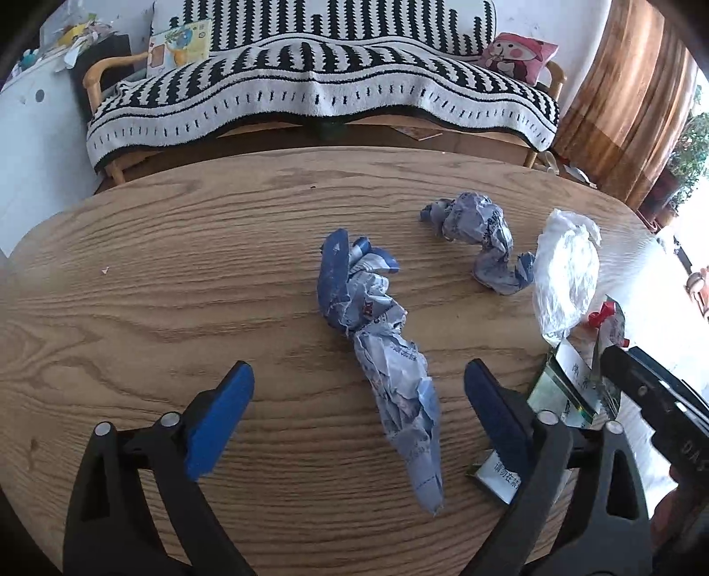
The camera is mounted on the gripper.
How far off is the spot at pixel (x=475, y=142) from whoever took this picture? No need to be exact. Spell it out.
One hundred twenty centimetres

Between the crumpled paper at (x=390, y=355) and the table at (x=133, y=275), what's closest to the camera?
The crumpled paper

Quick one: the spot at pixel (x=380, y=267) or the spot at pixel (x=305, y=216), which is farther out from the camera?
The spot at pixel (x=305, y=216)

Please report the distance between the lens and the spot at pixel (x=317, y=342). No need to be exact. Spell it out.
Fourteen centimetres

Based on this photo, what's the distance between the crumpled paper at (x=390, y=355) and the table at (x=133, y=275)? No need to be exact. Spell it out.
Eighteen centimetres

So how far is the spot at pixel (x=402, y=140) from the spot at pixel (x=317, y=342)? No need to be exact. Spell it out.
One hundred thirty-one centimetres

